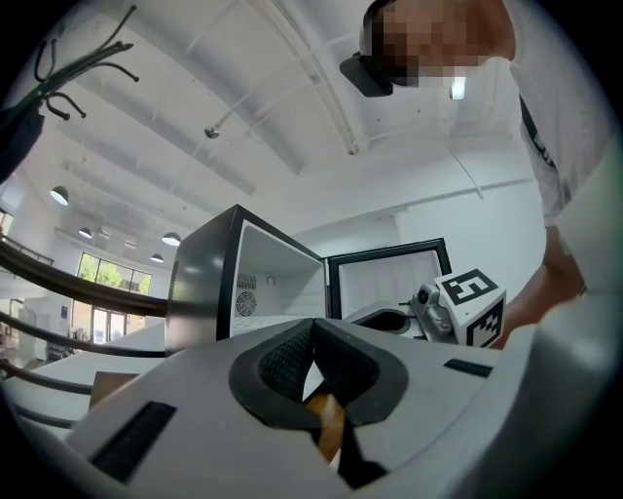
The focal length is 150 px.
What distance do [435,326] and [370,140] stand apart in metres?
3.483

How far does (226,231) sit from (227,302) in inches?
5.23

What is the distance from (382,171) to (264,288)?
2.701 meters

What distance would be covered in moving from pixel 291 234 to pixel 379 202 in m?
1.709

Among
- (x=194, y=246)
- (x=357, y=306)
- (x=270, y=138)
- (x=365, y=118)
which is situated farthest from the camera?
(x=270, y=138)

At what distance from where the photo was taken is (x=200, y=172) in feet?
9.705

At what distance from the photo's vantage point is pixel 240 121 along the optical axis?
2092 mm

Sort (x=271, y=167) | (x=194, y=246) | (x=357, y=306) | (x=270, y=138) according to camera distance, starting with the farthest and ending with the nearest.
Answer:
(x=271, y=167) > (x=270, y=138) > (x=357, y=306) > (x=194, y=246)

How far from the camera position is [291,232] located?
292.6 centimetres

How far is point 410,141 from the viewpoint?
2.162 m

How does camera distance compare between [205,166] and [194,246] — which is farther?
[205,166]

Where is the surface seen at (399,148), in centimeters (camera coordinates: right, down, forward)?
(164.7, -185.5, 223.5)

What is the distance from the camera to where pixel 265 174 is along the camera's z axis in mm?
3384

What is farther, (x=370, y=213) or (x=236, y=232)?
(x=370, y=213)

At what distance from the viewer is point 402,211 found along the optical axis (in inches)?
83.83

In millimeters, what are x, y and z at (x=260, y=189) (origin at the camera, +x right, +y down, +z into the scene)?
(-1453, -1611, 3857)

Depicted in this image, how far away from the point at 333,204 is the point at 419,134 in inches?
90.15

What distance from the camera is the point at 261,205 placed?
3677mm

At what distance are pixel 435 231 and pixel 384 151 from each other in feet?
5.861

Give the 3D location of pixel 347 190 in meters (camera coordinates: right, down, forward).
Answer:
(0.631, -1.023, 2.537)

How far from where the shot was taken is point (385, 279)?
0.495 meters

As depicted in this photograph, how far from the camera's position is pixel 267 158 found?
9.684ft
